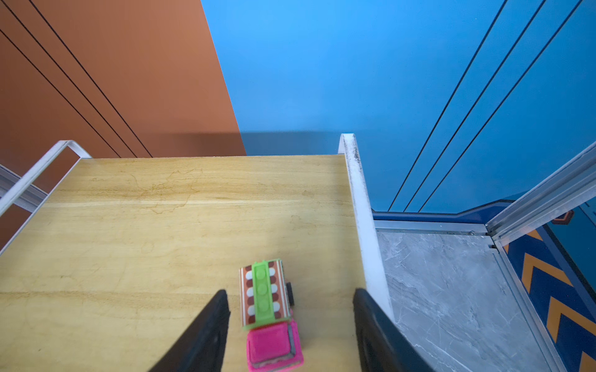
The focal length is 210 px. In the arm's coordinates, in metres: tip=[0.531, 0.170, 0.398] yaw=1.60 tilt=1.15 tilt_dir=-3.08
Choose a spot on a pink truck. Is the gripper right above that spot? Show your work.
Pink truck: at (269, 306)
Going straight down, the gripper lands at: (296, 313)
Offset right in the picture ~ -0.014 m
Offset up in the picture ~ 0.000 m
Picture right, in the arm's axes = (cos(yaw), sin(yaw)) = (cos(1.60), sin(1.60)) = (-0.029, 1.000)
Picture up, in the arm's axes = (-sin(yaw), cos(yaw)) = (-1.000, -0.029)
Move = offset right * picture right + offset up * picture up = -0.014 * (-0.029, 1.000) + 0.000 * (-1.000, -0.029) = (0.000, -0.014) m
New position = tip + move = (0.531, 0.170) + (0.000, -0.014) = (0.531, 0.156) m
Length of the move = sqrt(0.000**2 + (-0.014)**2) = 0.014 m
Lined up (within 0.02 m)? 0.014 < 0.02, so yes
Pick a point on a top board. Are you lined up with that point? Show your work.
Top board: at (145, 231)
Going straight down, the gripper lands at: (296, 313)
Offset right in the picture ~ -0.126 m
Offset up in the picture ~ 0.058 m
Picture right, in the arm's axes = (cos(yaw), sin(yaw)) = (cos(1.60), sin(1.60)) = (-0.029, 1.000)
Picture up, in the arm's axes = (-sin(yaw), cos(yaw)) = (-1.000, -0.029)
Move = offset right * picture right + offset up * picture up = -0.126 * (-0.029, 1.000) + 0.058 * (-1.000, -0.029) = (-0.054, -0.128) m
New position = tip + move = (0.531, 0.170) + (-0.054, -0.128) = (0.477, 0.042) m
Length of the move = sqrt((-0.054)**2 + (-0.128)**2) = 0.139 m
Lined up (within 0.02 m)? 0.139 >= 0.02, so no
